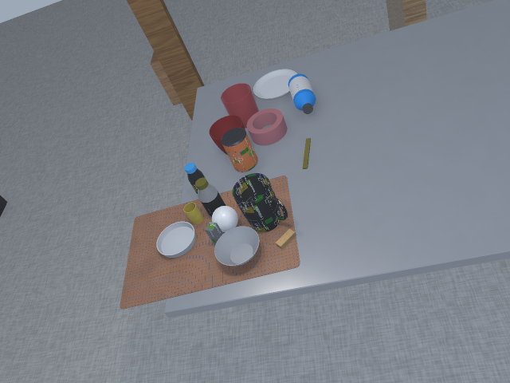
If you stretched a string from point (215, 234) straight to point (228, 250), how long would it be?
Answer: 5.0 centimeters
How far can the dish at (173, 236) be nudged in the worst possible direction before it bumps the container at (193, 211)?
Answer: 0.9 centimeters
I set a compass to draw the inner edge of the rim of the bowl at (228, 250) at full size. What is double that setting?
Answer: 11.0 centimeters
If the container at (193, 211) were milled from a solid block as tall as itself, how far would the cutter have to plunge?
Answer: 4.5 centimeters
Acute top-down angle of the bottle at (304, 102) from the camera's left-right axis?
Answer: 83 deg
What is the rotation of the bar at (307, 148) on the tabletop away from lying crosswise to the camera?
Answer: 81 deg
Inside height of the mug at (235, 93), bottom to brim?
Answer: 10.1 centimeters
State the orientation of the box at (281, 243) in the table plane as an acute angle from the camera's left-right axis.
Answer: 43 deg
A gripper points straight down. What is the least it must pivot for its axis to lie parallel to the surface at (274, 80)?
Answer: 89 deg
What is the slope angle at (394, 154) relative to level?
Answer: 0 deg
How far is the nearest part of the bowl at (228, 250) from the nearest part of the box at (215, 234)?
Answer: 0.8 centimeters
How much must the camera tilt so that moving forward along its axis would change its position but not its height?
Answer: 43 deg
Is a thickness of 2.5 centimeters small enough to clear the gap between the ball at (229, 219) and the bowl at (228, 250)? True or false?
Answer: False
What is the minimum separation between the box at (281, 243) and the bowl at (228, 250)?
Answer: 3.9 centimeters
